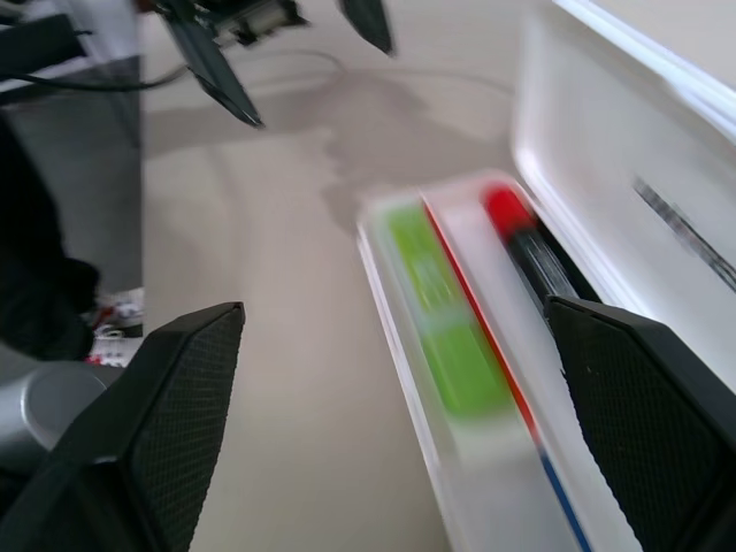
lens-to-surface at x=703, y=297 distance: 149mm.
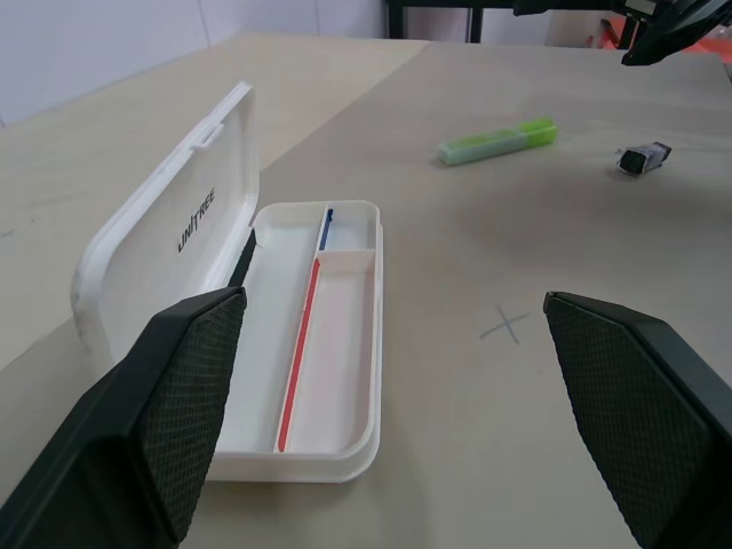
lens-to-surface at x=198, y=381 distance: 74mm.
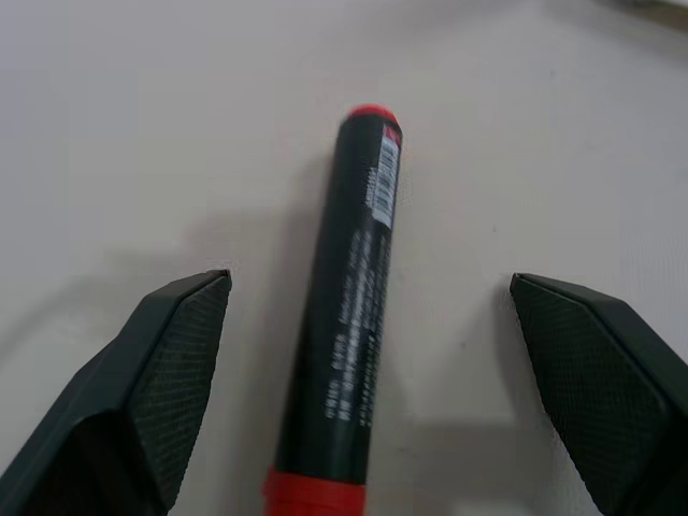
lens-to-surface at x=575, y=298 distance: 77mm.
